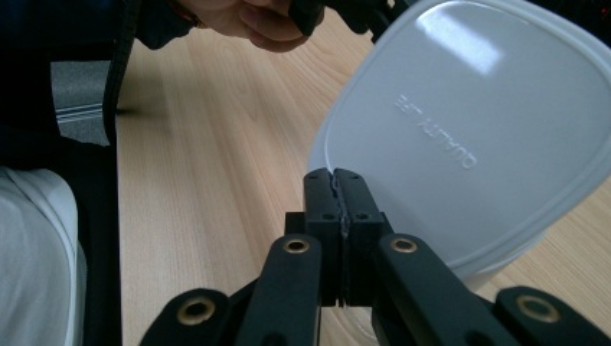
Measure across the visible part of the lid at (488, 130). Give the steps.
True size ~ 8.1 cm
Endpoints: (374, 49), (582, 197)
Size in the image = sqrt((582 - 374)**2 + (197 - 49)**2) = 255 px
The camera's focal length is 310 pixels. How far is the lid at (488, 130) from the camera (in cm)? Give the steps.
Distance from the camera = focal length * true size / size in the image = 310 * 8.1 / 255 = 9.8 cm
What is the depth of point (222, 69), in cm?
36.5
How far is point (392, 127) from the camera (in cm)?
11.8
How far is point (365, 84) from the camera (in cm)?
12.7
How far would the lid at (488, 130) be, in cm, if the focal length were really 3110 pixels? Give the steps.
Distance from the camera = focal length * true size / size in the image = 3110 * 8.1 / 255 = 98.8 cm
